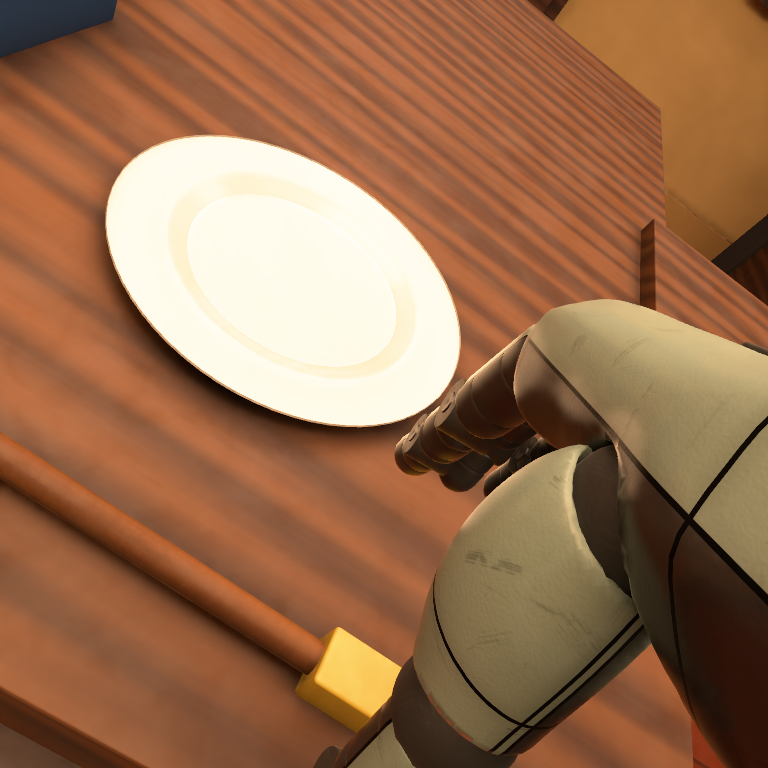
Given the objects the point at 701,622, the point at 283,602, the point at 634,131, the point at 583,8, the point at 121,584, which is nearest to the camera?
the point at 701,622

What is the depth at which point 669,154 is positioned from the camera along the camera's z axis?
10.656 ft

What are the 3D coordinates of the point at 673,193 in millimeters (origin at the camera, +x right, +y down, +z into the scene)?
(1499, -986, 3357)

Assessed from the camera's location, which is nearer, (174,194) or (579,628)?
(579,628)

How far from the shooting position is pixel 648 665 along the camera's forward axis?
1.377 feet

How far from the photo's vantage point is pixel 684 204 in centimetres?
337.5

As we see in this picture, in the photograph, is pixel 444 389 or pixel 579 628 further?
pixel 444 389

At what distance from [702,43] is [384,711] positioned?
11.594ft

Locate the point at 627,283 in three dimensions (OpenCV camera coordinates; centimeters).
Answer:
(28.2, -11.6, 75.0)

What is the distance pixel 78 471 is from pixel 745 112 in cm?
354.5

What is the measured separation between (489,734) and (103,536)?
0.230 meters

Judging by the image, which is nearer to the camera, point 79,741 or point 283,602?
point 79,741

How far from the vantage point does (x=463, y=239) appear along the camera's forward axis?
2.019ft

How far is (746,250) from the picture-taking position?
2.825m

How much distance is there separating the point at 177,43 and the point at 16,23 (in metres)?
0.155

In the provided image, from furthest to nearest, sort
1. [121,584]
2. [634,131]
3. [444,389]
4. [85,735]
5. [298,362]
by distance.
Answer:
[634,131], [444,389], [298,362], [121,584], [85,735]

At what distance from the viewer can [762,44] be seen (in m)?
2.859

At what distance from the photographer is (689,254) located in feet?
2.755

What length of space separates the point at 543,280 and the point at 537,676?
0.596m

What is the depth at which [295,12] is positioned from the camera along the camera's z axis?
28.15 inches

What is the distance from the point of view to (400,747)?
0.105m

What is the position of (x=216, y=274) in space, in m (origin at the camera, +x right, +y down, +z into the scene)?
(-0.108, -0.070, 0.417)

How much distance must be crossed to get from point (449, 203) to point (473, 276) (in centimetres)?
10.0
